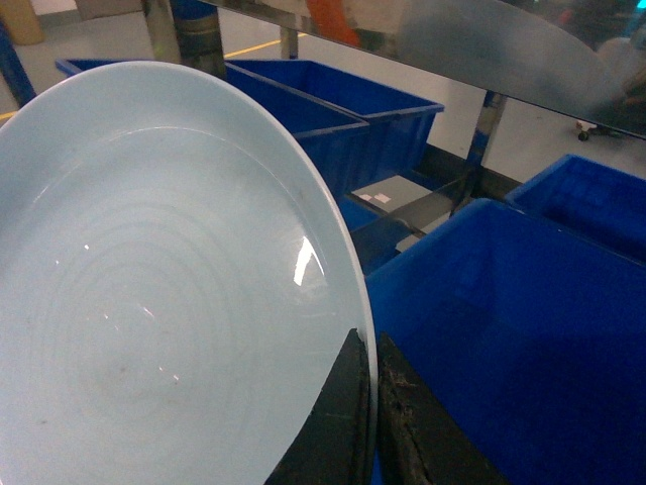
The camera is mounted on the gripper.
* **distance the tray at (152, 302) to the point at (540, 366) (inches):** 21.6
* **closer one (the point at (416, 460), the tray at (152, 302)):** point at (416, 460)
* **the point at (540, 366) camera range (inches):** 21.2
* **the point at (229, 263) camera range (inches):** 4.9
* **closer to camera (the point at (442, 302) vs the point at (284, 375)):** point at (284, 375)
* **range to the point at (138, 329) (inches):** 5.2
* **true distance the point at (468, 237) to the point at (284, 375) (inches):** 18.2
* **distance camera to the point at (468, 237) (inches):** 20.9
